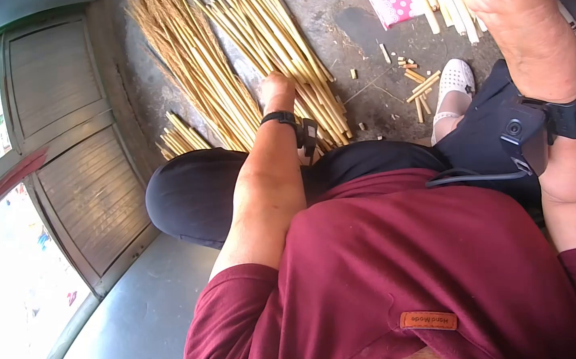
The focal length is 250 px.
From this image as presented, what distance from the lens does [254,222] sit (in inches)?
9.79

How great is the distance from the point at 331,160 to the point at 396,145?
103 mm

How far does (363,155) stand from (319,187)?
0.081 m

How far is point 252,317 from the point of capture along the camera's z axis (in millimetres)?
163

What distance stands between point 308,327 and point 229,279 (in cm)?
8.2

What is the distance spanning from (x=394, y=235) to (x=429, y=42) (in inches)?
20.74

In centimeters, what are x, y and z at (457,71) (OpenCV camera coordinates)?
(38.1, -25.4, 43.5)

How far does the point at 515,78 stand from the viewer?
0.334 feet

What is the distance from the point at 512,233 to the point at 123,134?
3.734 feet

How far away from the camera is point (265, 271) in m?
0.199

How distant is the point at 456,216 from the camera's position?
6.73 inches

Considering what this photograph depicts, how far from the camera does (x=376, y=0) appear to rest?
225 mm

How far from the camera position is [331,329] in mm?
135

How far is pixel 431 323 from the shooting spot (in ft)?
0.385

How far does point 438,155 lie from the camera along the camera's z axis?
1.073 feet

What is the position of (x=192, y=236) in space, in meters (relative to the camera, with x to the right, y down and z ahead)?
(-0.158, 0.091, 0.379)

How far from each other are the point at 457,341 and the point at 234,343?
148 millimetres

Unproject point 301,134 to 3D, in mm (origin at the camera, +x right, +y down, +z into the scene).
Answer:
(23, -79, 435)
